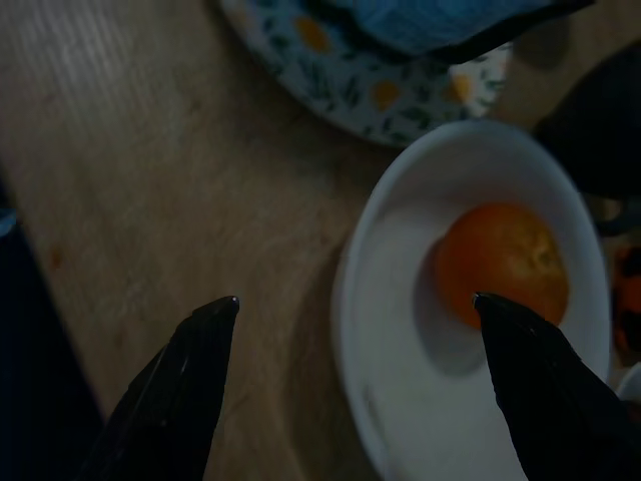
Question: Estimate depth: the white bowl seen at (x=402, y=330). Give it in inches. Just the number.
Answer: 8.4

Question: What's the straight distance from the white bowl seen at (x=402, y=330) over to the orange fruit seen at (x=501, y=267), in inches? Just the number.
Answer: 2.3

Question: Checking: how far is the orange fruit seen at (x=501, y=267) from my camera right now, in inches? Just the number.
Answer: 7.6

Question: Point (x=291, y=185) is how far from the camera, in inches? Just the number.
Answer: 8.1

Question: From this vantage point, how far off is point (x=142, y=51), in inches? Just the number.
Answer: 7.1

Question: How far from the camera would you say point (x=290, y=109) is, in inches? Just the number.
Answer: 8.2

